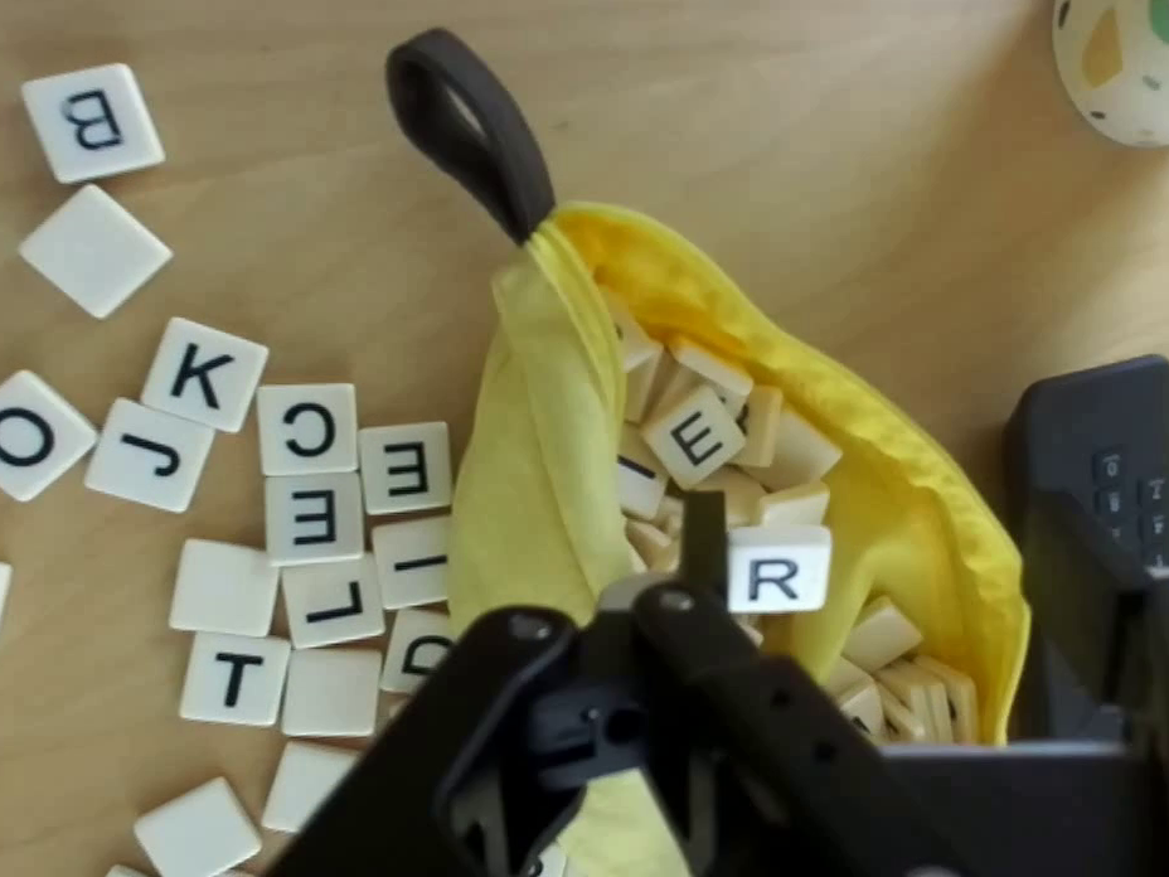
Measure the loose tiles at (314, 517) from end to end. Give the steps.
Real size ≈ 1.8 cm
Edge pixels: (311, 476), (318, 561)
Size in pixels = √((318 - 311)² + (561 - 476)²) = 85 px
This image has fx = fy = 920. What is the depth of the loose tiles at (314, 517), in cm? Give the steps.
Depth = focal length × real size / size in pixels = 920 × 1.8 / 85 = 19.5 cm
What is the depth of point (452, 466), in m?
0.209
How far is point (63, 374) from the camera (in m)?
0.184
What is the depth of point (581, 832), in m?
0.206
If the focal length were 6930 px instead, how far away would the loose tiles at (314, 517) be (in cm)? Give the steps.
Depth = focal length × real size / size in pixels = 6930 × 1.8 / 85 = 146.8 cm
